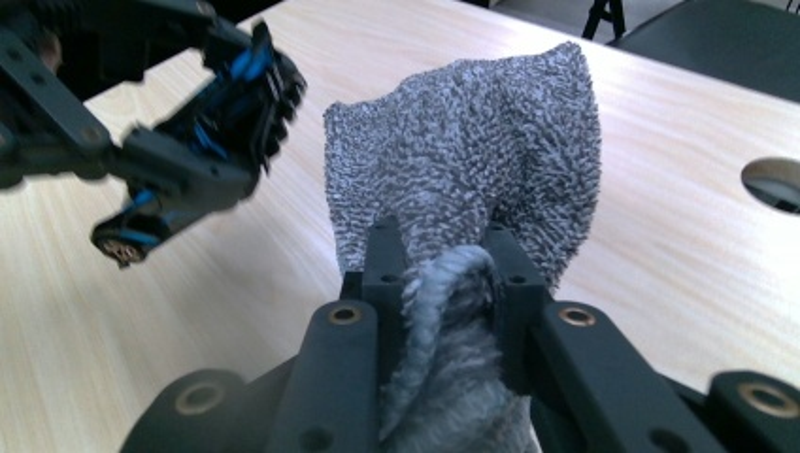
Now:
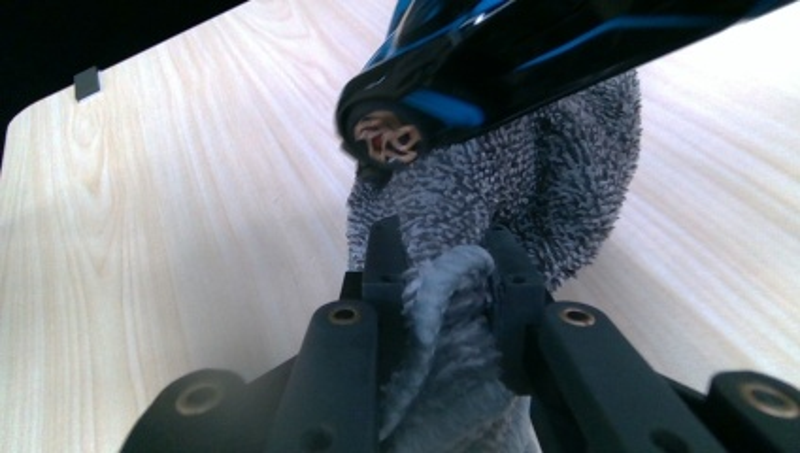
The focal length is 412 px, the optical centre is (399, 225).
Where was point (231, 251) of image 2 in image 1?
[80, 314]
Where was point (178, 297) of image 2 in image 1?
[33, 359]
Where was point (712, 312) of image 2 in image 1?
hidden
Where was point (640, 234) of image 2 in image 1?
hidden
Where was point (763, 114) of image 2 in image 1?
hidden
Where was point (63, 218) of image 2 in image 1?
out of view
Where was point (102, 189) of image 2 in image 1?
out of view
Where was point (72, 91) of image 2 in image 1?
out of view
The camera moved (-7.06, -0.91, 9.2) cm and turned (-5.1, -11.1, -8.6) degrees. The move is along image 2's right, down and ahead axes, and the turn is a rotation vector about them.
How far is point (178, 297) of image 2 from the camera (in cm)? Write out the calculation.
Same point in image 1: (33, 359)
Lens distortion: small
Without the rotation = (33, 359) rotated by (5.1, 11.1, 8.6) degrees = (150, 263)
Disparity in y = 263 - 297 = -34 px
Pixels from centre = 263 - 225 = 38 px
Depth = (focal length * move down - pixels from centre * move ahead) / disparity = (412 * (-0.91) - 38 * 9.2) / (-34) = (-374.92 - 349.6) / (-34) = -724.52 / (-34) = 21.3 cm
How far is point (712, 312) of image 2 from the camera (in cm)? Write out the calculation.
Same point in image 1: hidden, so can't triangulate
Depth ≈ 15.1 cm
